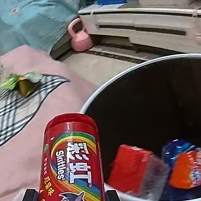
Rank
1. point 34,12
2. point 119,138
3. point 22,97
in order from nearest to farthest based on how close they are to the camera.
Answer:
1. point 119,138
2. point 22,97
3. point 34,12

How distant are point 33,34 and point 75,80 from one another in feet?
4.400

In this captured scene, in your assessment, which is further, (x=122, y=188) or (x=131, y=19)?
(x=131, y=19)

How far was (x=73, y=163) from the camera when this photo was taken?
11.1 cm

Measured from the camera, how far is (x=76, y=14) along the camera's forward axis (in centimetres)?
172.4

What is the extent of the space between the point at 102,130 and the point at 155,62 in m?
0.109

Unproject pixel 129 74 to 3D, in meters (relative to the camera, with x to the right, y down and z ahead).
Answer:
(0.036, -0.033, 0.289)

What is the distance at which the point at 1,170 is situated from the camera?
272mm

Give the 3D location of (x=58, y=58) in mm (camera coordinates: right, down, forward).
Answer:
(-334, -351, 1867)

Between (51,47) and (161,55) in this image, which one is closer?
(161,55)

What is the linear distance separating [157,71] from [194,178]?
137 millimetres

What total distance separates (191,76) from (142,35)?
1102mm

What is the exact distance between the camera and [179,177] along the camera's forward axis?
233mm

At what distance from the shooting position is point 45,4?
1.626 m

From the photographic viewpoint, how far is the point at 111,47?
169.6cm

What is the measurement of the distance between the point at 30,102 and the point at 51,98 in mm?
48

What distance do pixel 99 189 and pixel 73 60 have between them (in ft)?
5.656

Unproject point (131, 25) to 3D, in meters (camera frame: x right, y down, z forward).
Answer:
(0.192, -0.449, 1.327)

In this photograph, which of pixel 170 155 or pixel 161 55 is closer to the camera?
pixel 170 155

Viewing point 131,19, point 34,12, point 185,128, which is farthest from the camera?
point 34,12

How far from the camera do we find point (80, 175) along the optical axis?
0.348ft

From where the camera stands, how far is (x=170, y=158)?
26.7 centimetres

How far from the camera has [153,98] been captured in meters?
0.306
